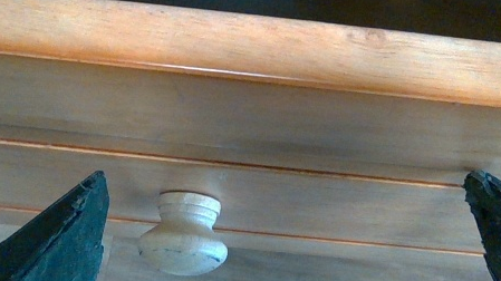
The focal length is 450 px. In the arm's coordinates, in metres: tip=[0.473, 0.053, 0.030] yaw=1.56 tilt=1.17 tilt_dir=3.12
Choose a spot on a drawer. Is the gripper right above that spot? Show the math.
Drawer: at (335, 133)
Going straight down, the gripper lands at: (280, 182)
Error right in the picture ~ 0.007 m
Error up in the picture ~ -0.001 m
Picture right, in the arm's axes = (cos(yaw), sin(yaw)) = (cos(1.56), sin(1.56)) = (0.011, 1.000)
Picture up, in the arm's axes = (-sin(yaw), cos(yaw)) = (-1.000, 0.011)
Move = error right * picture right + error up * picture up = 0.007 * (0.011, 1.000) + (-0.001) * (-1.000, 0.011) = (0.001, 0.007) m
Target = tip + move = (0.473, 0.053) + (0.001, 0.007) = (0.474, 0.060) m
Length of the move = sqrt(0.001**2 + 0.007**2) = 0.007 m
Lined up (within 0.02 m)? 0.007 < 0.02, so yes
